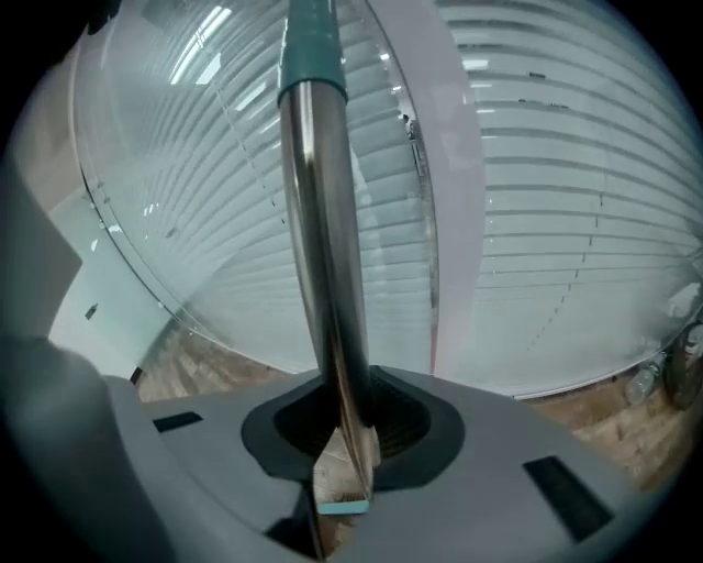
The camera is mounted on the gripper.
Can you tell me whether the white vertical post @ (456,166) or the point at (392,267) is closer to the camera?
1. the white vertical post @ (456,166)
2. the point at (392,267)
1
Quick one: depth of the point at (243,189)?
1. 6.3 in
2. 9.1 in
1
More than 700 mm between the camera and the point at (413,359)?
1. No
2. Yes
1
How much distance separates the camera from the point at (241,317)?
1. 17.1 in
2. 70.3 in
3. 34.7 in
1
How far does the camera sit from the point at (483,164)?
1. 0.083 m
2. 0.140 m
1
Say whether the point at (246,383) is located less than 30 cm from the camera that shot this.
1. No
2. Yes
1
